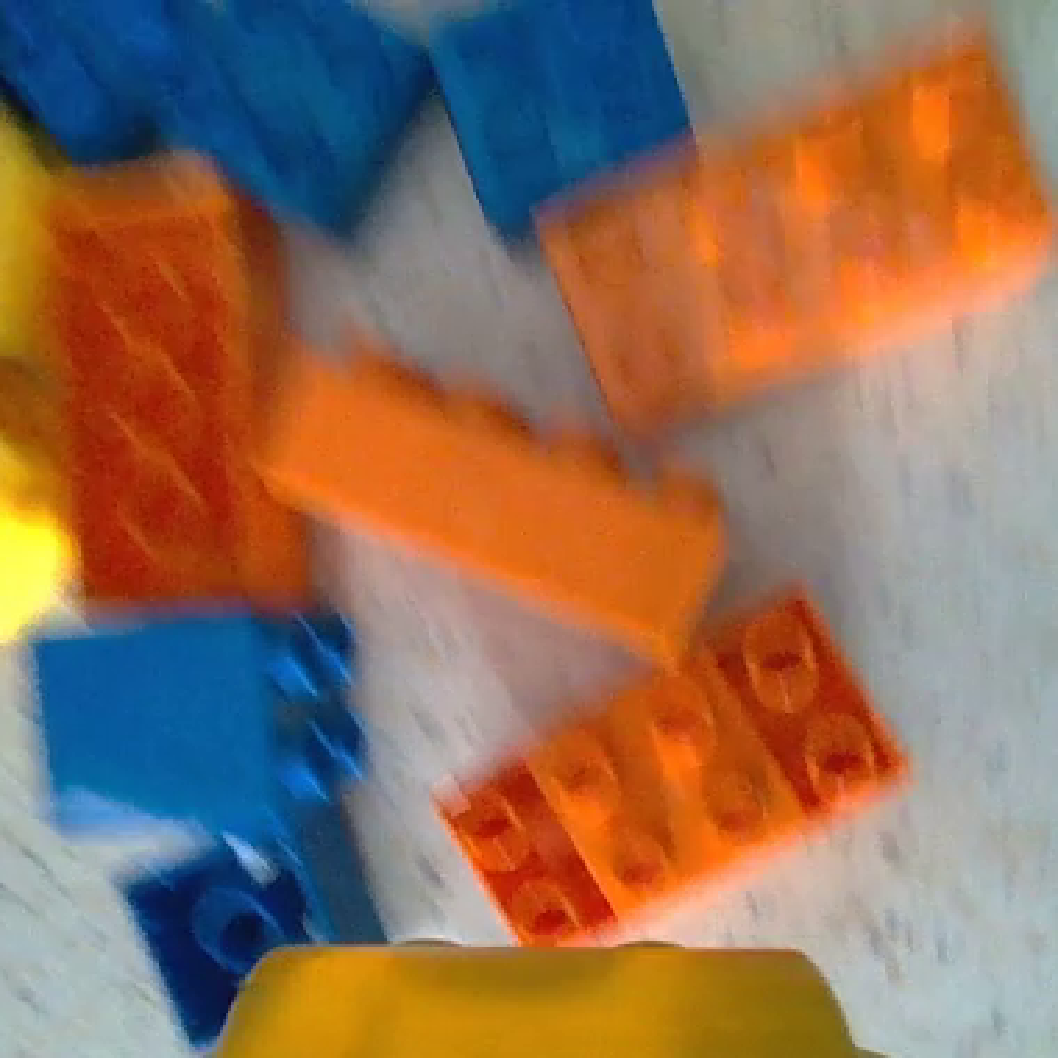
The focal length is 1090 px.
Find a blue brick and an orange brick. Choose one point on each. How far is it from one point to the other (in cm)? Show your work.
Blue brick: pixel (558, 84), depth ~ 15.2 cm
Orange brick: pixel (792, 249), depth ~ 14.8 cm
Offset in the image plane ~ 4.0 cm
Depth offset = 15.2 - 14.8 = 0.4 cm
Straight-line distance = sqrt(offset in the image plane**2 + depth offset**2) = sqrt(4.0**2 + 0.4**2) = 4.0 cm
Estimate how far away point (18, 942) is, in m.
0.207
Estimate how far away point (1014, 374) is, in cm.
16.2
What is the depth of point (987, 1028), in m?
0.173
